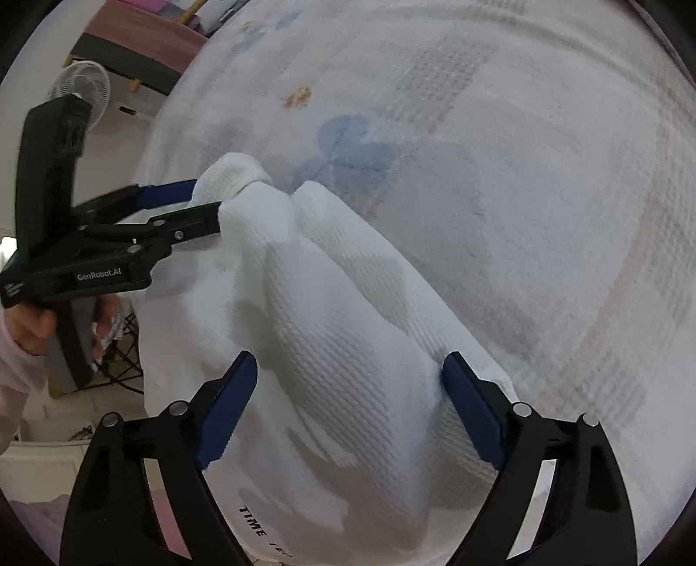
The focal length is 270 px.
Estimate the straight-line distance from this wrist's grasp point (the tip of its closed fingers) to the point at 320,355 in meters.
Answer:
0.03

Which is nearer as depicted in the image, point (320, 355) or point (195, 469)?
point (195, 469)

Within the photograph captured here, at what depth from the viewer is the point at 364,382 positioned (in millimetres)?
95

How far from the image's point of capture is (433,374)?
105 mm

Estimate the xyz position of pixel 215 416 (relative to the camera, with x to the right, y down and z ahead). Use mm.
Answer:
(-46, 47, 76)

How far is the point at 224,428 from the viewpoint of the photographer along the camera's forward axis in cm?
7.9

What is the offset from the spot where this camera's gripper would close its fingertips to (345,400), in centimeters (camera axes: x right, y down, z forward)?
(-0.2, 0.9, -3.4)

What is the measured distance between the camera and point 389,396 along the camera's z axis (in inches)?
3.71

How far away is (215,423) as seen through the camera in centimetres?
7.4

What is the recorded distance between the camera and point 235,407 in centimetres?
9.2

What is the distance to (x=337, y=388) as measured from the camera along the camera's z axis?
3.80 inches

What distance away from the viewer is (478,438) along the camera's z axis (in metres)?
0.07

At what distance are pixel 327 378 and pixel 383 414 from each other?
0.03 m

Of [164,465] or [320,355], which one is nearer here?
[164,465]

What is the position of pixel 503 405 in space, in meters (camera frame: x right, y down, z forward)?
(0.053, 0.042, 0.071)

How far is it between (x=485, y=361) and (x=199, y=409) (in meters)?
0.12

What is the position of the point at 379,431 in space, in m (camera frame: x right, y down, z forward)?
(0.012, 0.057, 0.090)

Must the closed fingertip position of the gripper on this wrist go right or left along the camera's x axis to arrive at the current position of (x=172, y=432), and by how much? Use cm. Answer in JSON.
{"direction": "left", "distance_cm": 5.6}

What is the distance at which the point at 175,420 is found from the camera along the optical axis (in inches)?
2.53

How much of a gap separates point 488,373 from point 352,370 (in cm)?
6.3

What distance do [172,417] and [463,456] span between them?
0.368ft

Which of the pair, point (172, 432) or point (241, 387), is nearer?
point (172, 432)
